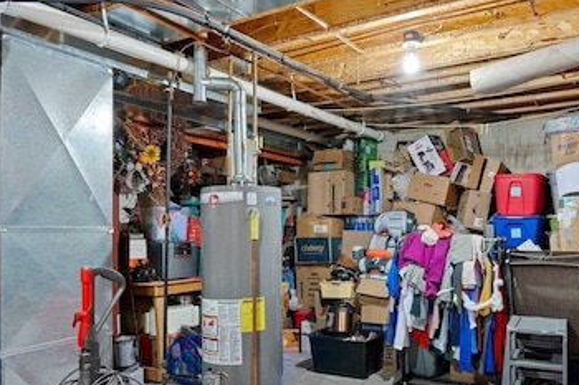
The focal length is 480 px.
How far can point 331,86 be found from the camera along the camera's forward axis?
4.00 m

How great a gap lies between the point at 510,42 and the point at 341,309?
9.57 feet

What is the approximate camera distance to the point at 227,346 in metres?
2.96

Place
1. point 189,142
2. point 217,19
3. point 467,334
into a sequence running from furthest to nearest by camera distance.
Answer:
point 189,142
point 467,334
point 217,19

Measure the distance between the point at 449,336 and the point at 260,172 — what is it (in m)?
3.17

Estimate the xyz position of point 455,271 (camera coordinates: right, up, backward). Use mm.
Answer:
(1334, -635, -3638)

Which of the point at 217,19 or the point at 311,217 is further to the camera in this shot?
the point at 311,217

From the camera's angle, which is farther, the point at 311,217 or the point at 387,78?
the point at 311,217

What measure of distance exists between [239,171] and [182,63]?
83 cm

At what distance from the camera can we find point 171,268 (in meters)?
4.69

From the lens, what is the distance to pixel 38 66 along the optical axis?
3.01m

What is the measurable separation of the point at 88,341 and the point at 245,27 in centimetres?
242

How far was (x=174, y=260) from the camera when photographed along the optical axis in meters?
4.76

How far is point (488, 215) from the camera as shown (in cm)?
476

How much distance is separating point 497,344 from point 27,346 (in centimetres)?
317

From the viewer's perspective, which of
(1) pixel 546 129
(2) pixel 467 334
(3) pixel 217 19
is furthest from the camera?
(1) pixel 546 129

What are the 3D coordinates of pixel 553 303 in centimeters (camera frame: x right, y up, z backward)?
(190, -80, -317)

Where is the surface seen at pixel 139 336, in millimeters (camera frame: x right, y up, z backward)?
(-1352, -1340, -4523)

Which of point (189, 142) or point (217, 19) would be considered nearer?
point (217, 19)

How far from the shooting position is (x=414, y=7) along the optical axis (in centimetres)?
279

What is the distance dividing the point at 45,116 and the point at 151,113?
141 centimetres

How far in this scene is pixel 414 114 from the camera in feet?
17.0

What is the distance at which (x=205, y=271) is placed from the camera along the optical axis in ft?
10.1
